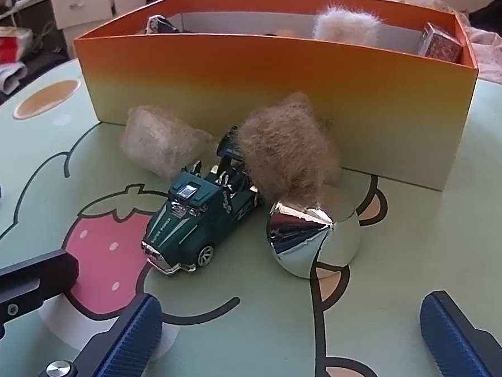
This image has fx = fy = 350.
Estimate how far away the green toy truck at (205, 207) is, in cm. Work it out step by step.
Actual size ≈ 3.2 cm
Endpoints: (173, 180), (233, 231)
Apparent size = √((233 − 173)² + (231 − 180)²) = 79 px
Distance = focal length × actual size / apparent size = 350 × 3.2 / 79 = 14.2 cm
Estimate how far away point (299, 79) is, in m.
0.150
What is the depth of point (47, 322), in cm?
11.2
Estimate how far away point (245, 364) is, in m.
0.106
